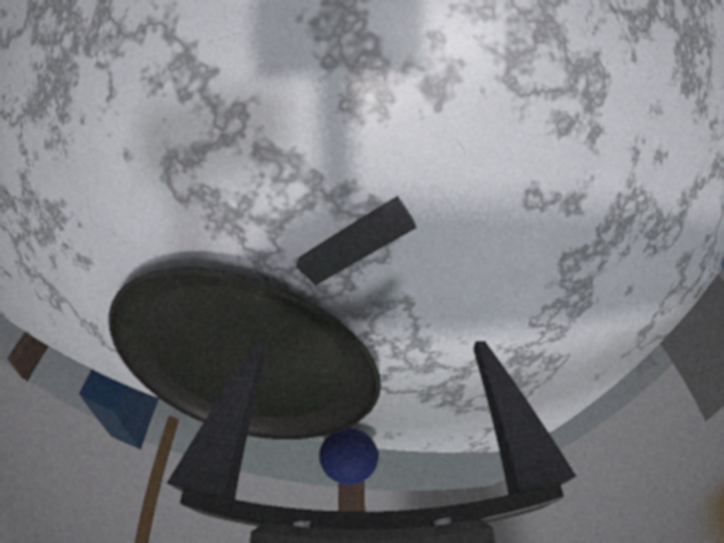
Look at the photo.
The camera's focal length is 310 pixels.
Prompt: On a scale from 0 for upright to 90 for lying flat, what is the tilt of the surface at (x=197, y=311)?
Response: 90°.

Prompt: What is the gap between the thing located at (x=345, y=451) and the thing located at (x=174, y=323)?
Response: 7 millimeters.

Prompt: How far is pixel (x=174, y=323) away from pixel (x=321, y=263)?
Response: 138 millimeters.

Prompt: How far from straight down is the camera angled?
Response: 37°.

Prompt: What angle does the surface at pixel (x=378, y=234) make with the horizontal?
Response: 0°.

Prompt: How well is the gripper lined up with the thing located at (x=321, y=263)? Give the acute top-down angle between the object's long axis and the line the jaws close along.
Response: 33°.

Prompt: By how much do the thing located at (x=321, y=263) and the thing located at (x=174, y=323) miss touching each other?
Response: 9 millimeters.

